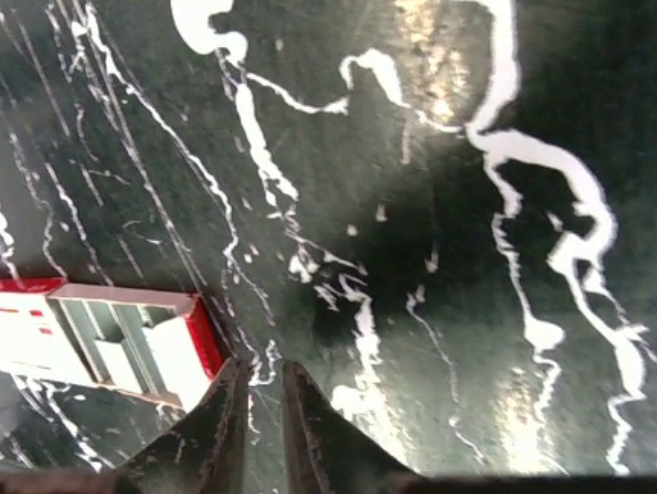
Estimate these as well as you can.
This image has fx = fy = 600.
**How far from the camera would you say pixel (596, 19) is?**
9.1 cm.

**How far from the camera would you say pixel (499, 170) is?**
10.8 cm.

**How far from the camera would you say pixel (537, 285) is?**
11.5 cm.

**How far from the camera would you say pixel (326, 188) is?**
12.7 cm.

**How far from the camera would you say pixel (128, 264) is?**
17.3 cm.

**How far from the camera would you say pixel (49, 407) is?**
25.6 cm.

